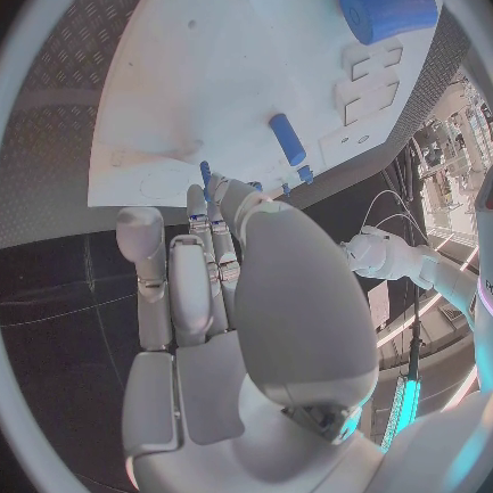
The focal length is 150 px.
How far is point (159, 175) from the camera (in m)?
0.148
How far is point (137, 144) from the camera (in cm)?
9.3
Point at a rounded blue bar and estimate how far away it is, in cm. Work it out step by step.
Position in the image: (286, 136)
Opposite edges: (275, 115), (300, 163)
Span in the image = √((300 − 275)² + (163 − 115)²) = 54 px
Real span ≈ 4.3 cm
Distance from the camera = focal length × real span / span in the image = 150 × 4.3 / 54 = 11.9 cm
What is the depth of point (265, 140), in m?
0.163
